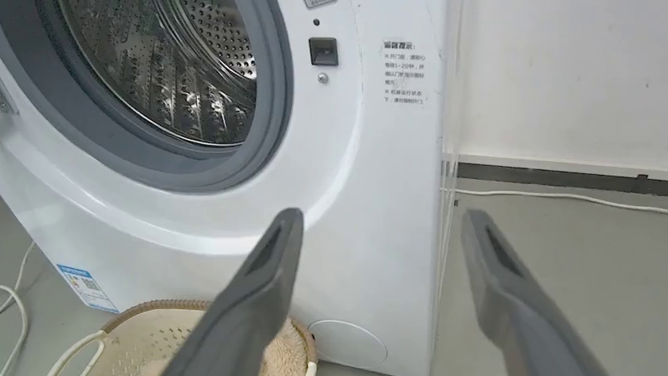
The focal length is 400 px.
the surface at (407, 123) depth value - 311 millimeters
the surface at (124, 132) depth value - 523 millimeters
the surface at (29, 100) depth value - 480 millimeters
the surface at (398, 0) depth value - 261 millimeters
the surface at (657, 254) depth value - 682 millimeters
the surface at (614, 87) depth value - 707 millimeters
